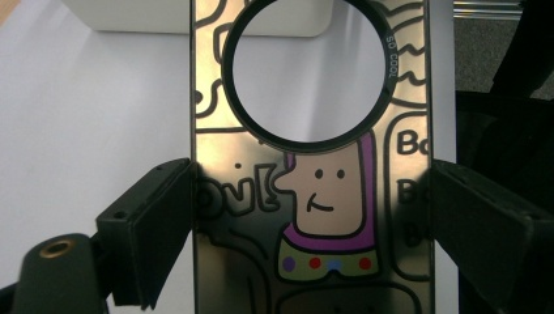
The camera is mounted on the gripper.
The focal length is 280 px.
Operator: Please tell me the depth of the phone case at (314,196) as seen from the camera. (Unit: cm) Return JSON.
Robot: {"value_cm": 8.4}
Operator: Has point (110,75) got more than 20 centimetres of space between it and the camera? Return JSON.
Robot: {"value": true}
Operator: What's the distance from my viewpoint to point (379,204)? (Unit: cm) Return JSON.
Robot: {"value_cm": 8.3}
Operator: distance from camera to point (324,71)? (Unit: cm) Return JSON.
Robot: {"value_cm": 24.6}
